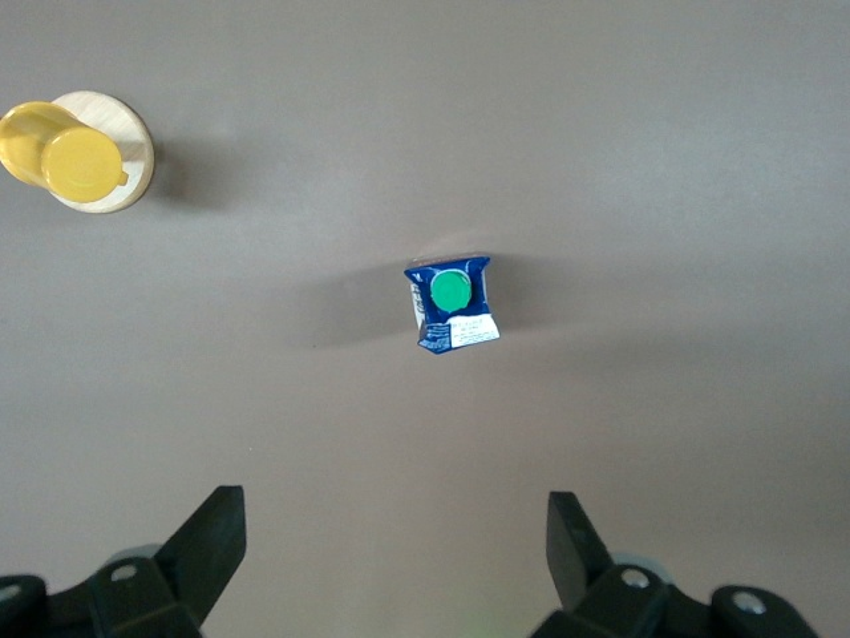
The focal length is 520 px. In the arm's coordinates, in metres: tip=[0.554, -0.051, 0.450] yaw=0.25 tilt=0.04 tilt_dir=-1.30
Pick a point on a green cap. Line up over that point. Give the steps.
Green cap: pixel (449, 286)
Where the gripper would land: (420, 328)
Error right in the picture ≈ 0.027 m
Error up in the picture ≈ 0.061 m
Picture right, in the arm's axes = (cos(yaw), sin(yaw)) = (cos(0.25), sin(0.25)) = (0.969, 0.247)
Picture up, in the arm's axes = (-sin(yaw), cos(yaw)) = (-0.247, 0.969)
Move = error right * picture right + error up * picture up = 0.027 * (0.969, 0.247) + 0.061 * (-0.247, 0.969) = (0.011, 0.066) m
Goal = tip + move = (0.554, -0.051) + (0.011, 0.066) = (0.565, 0.015) m
Distance to move = sqrt(0.011^2 + 0.066^2) = 0.067 m
Lined up to begin with (within 0.02 m)? 0.067 >= 0.02, so no
